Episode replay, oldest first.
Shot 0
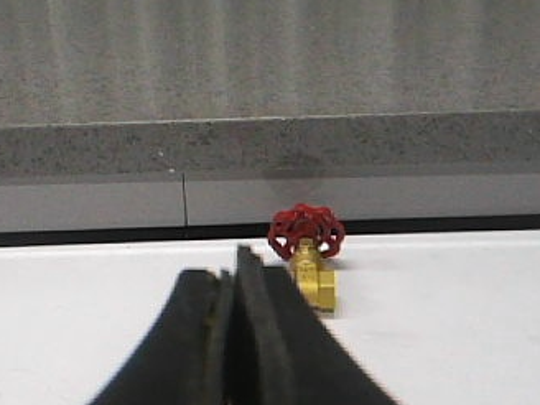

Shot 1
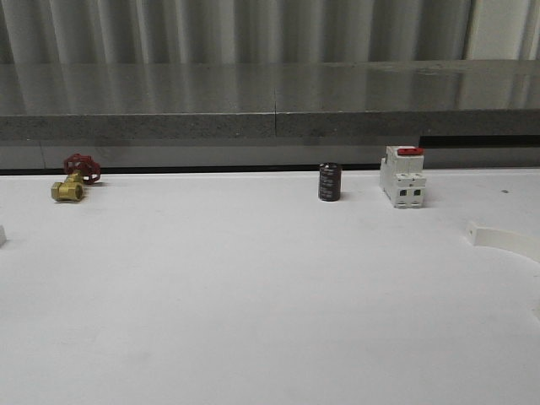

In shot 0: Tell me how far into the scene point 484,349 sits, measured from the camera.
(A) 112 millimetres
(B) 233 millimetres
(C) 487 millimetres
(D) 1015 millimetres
(C)
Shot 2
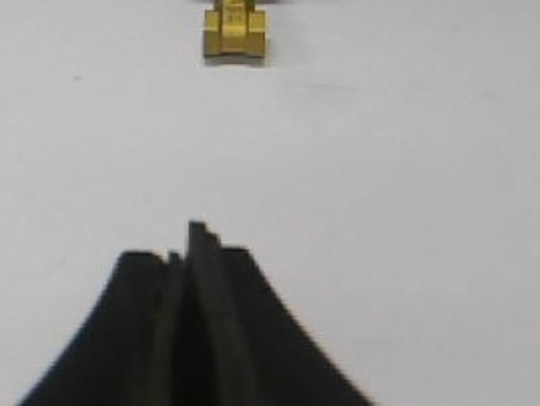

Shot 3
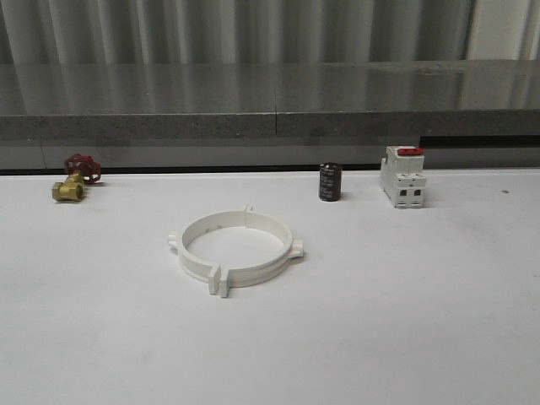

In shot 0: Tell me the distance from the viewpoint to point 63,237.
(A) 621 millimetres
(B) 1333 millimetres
(A)
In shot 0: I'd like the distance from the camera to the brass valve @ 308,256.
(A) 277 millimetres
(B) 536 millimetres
(B)
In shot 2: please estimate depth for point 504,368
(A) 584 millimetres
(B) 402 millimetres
(B)
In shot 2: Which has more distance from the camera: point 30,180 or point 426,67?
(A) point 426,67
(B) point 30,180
(A)
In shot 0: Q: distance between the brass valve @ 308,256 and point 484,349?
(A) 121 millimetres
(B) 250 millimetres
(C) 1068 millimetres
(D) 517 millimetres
(A)
